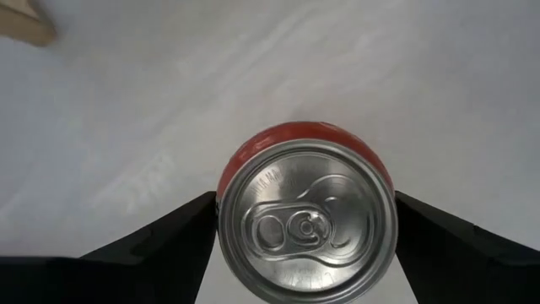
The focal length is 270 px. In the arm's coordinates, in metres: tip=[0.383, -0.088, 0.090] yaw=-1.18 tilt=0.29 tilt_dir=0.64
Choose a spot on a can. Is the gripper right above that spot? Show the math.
Can: pixel (308, 214)
Going straight down, the gripper lands at: (297, 202)
Offset right in the picture ≈ 0.003 m
Offset up in the picture ≈ 0.000 m
Picture right, in the arm's axes = (cos(yaw), sin(yaw)) = (cos(-1.18), sin(-1.18)) = (0.381, -0.925)
Picture up, in the arm's axes = (-sin(yaw), cos(yaw)) = (0.925, 0.381)
Move = offset right × picture right + offset up × picture up = 0.003 × (0.381, -0.925) + 0.000 × (0.925, 0.381) = (0.001, -0.003) m
Goal = tip + move = (0.383, -0.088) + (0.001, -0.003) = (0.384, -0.091) m
Distance to move = √(0.001² + (-0.003)²) = 0.003 m
Lined up (within 0.02 m)? 0.003 < 0.02, so yes
